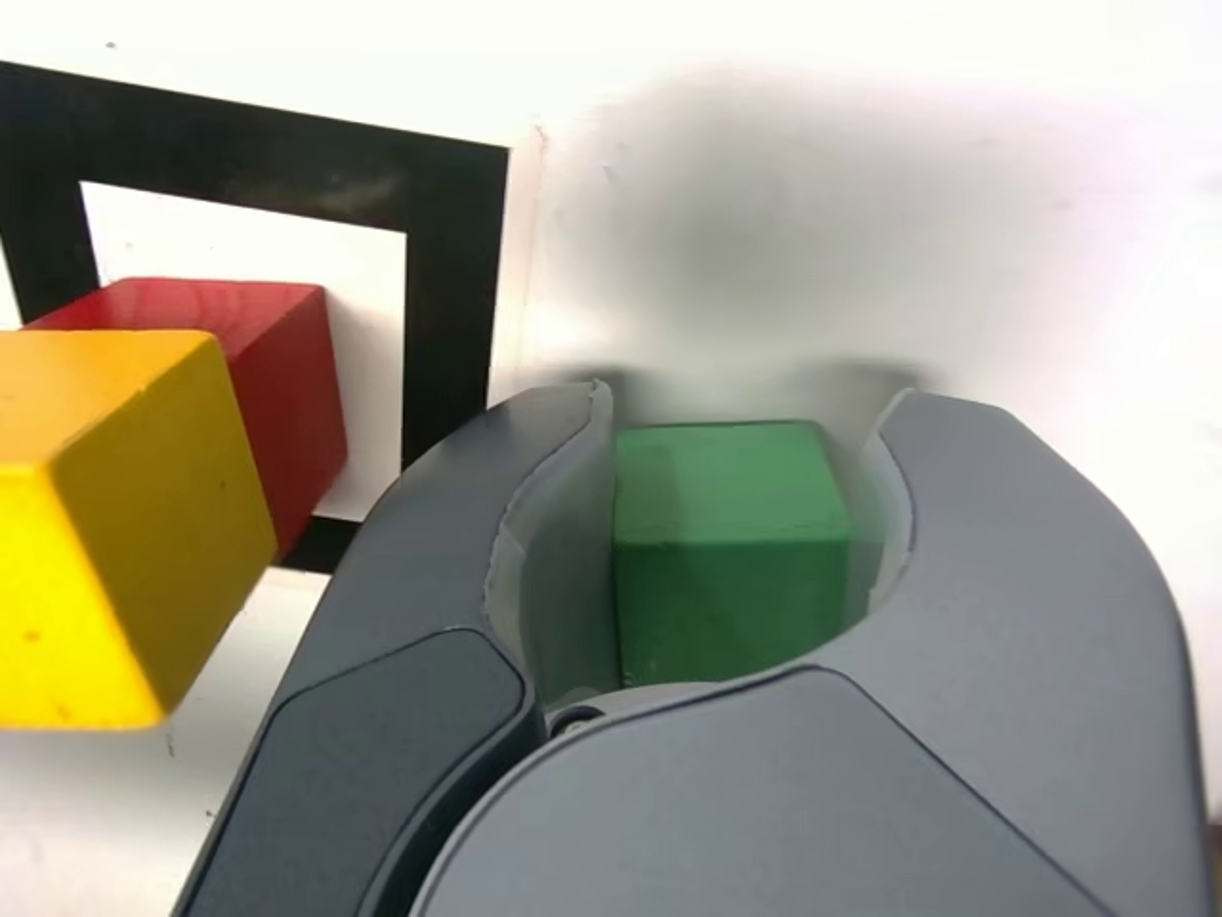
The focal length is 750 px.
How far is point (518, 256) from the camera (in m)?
0.142
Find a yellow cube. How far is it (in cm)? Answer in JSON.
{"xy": [138, 543], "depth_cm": 9.1}
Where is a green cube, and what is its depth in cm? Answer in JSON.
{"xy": [732, 516], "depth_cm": 12.3}
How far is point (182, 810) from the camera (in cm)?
23.7
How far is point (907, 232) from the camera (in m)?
0.137
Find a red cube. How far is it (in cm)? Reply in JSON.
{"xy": [270, 325], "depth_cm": 12.7}
